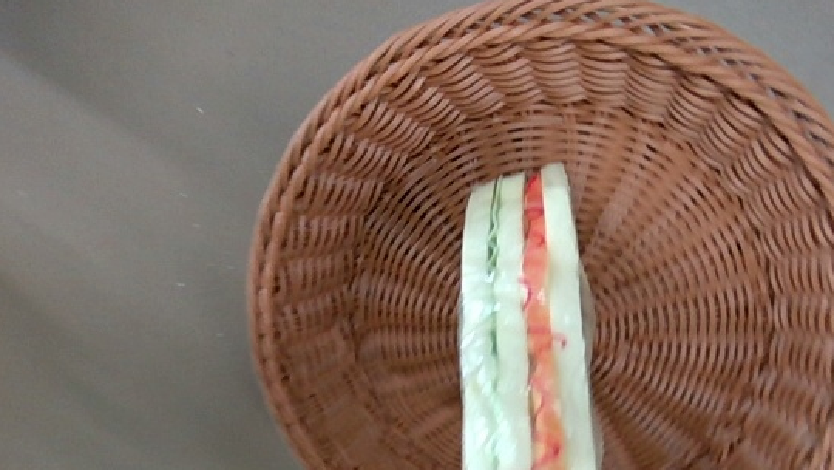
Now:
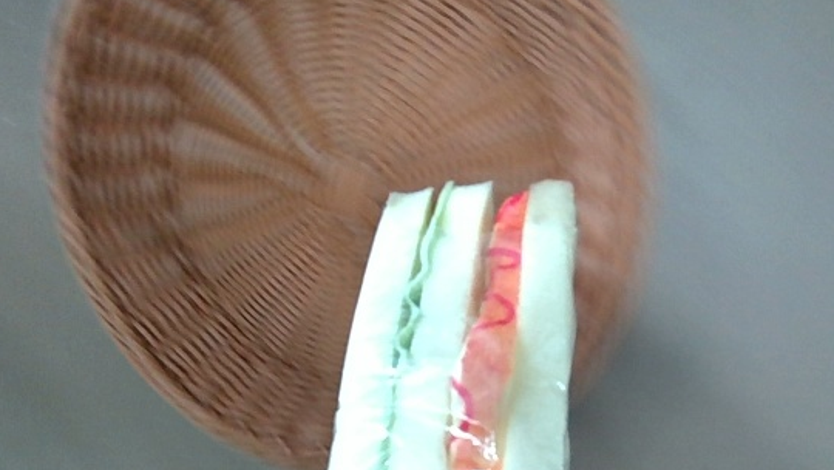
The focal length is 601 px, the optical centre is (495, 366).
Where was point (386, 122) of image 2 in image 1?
[582, 261]
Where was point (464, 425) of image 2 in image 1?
moved
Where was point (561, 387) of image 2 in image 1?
moved
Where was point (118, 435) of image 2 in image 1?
out of view
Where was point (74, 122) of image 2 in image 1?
[279, 306]
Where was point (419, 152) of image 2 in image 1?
[617, 287]
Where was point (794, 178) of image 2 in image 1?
out of view
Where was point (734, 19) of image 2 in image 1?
out of view
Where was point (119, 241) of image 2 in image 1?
[322, 405]
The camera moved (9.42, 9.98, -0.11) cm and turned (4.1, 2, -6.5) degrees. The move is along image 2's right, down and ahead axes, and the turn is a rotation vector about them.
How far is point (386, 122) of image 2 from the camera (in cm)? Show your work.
Same point in image 1: (582, 261)
Lens distortion: small
With the camera's turn undone = (582, 261) rotated by (-4.1, -2, 6.5) degrees = (569, 314)
Disparity in y = 314 - 122 = 192 px
Pixels from centre = 314 - 366 = -52 px
Depth = (focal length * move down - pixels from centre * move ahead) / disparity = (601 * 9.98 - (-52) * (-0.11)) / 192 = (5997.98 - 5.72) / 192 = 5992.26 / 192 = 31.2 cm
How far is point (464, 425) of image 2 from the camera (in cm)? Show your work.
Same point in image 1: it moved, so can't triangulate
Depth: about 11.2 cm
